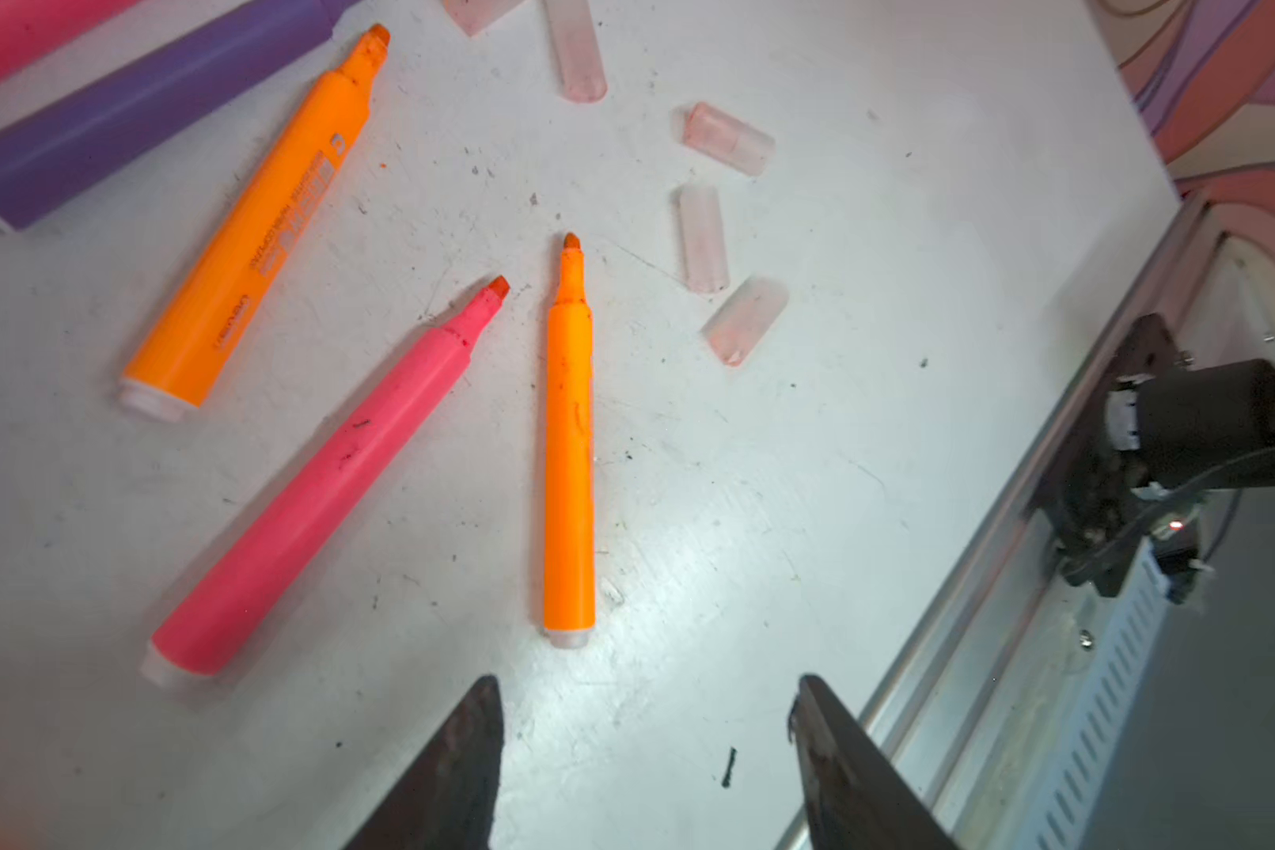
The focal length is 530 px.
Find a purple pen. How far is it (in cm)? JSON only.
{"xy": [22, 170], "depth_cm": 11.8}
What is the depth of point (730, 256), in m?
0.22
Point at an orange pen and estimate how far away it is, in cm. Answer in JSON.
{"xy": [191, 342], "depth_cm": 12.6}
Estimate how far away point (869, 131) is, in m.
0.27
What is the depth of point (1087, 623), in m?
0.28
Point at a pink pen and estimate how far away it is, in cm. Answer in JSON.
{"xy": [202, 635], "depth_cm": 11.8}
